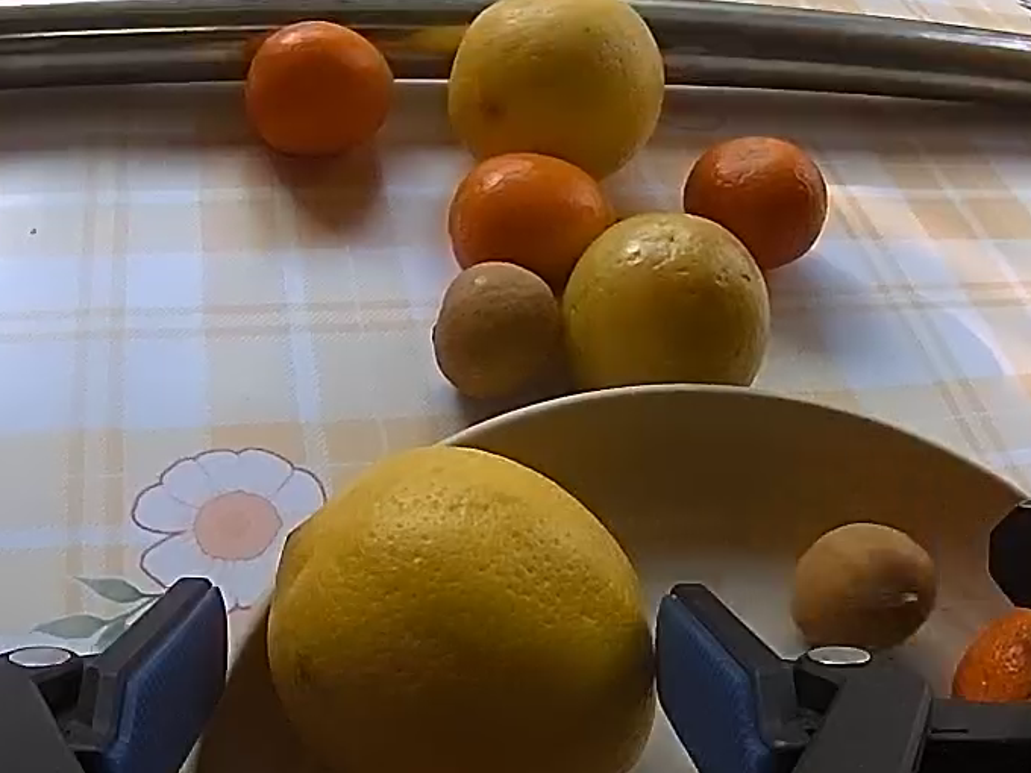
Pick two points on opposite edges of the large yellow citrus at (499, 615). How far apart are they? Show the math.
Physical size ≈ 4.9 cm
Opposite edges: (330, 769), (600, 525)
Apparent size = √((600 − 330)² + (769 − 525)²) = 364 px
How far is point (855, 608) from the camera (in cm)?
18.2
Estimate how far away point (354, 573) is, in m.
0.141
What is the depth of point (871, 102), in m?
0.373
